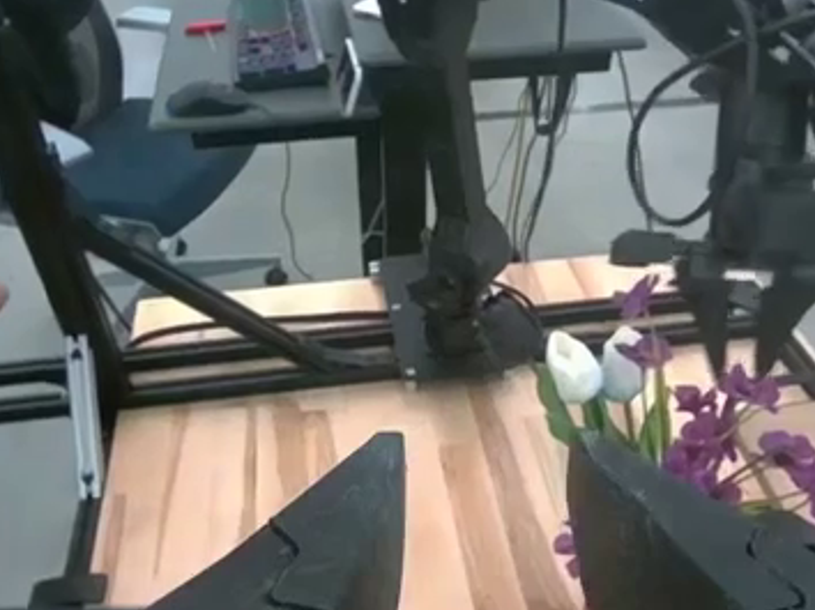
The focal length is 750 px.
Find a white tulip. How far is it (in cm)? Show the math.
Location: (576, 369)
Opposite edges: (560, 331), (587, 402)
Size in pixels = √((587 − 560)² + (402 − 331)²) = 76 px
Real size ≈ 4.7 cm
Depth = focal length × real size / size in pixels = 750 × 4.7 / 76 = 46.4 cm
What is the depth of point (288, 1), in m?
1.42
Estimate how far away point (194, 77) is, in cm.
122.3
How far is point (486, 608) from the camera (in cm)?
61.3
